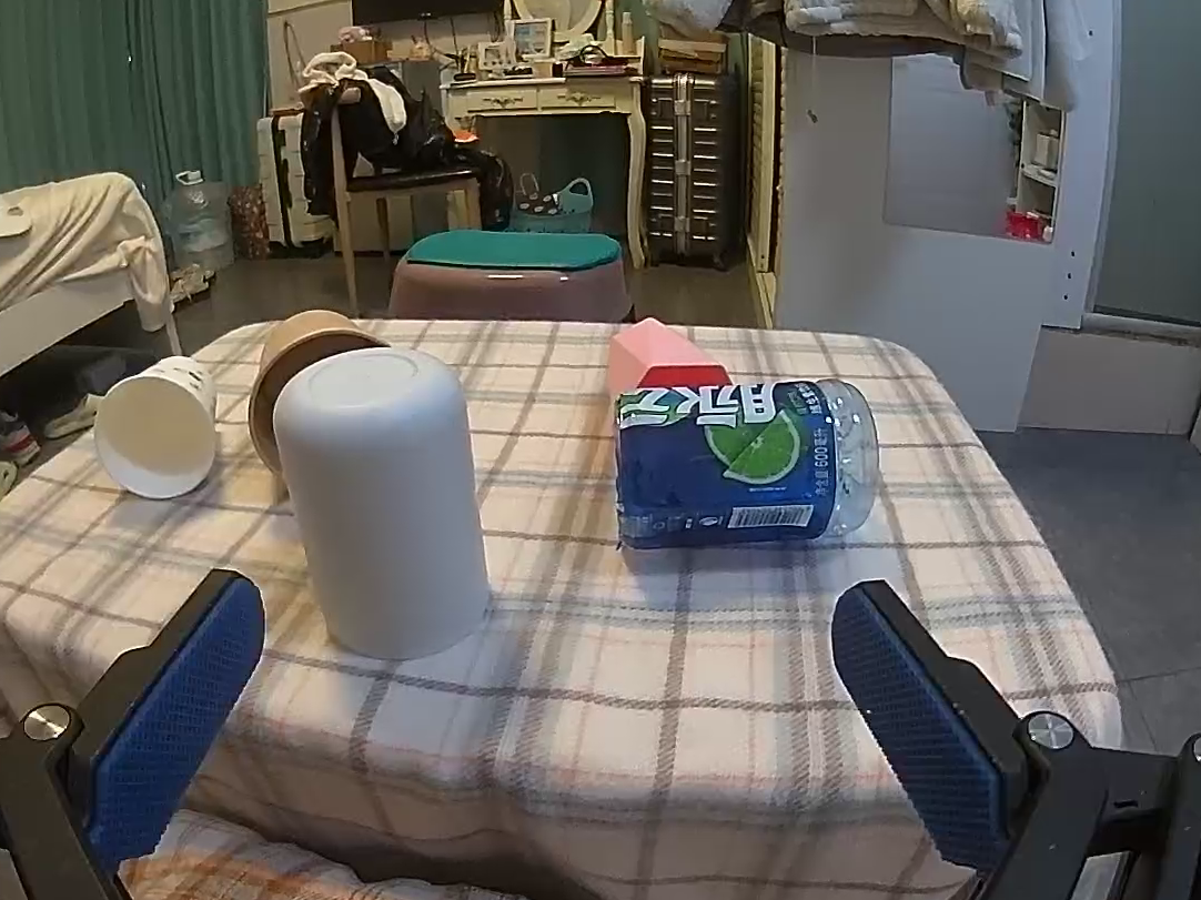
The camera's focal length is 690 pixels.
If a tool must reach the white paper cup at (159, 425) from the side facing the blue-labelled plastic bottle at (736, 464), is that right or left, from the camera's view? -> Right
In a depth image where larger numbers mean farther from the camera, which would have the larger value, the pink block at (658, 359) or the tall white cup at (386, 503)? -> The pink block
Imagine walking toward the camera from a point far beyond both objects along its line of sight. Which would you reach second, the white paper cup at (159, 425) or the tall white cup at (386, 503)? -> The tall white cup
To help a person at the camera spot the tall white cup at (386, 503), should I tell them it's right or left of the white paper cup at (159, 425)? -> Right
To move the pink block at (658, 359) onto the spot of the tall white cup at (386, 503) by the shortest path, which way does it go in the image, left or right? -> Left
